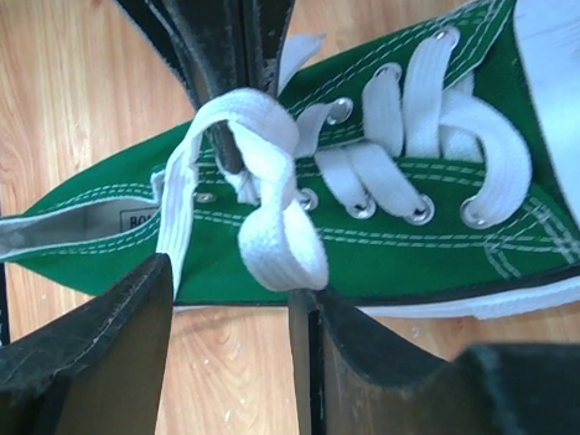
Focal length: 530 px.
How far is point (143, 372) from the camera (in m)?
0.108
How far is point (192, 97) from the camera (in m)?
0.149
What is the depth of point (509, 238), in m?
0.140
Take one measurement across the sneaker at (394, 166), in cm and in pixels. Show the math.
Real size ~ 8.6 cm
Edge pixels: (363, 45), (433, 315)
Size in pixels = sqrt((433 - 363)**2 + (315 - 45)**2) = 279 px
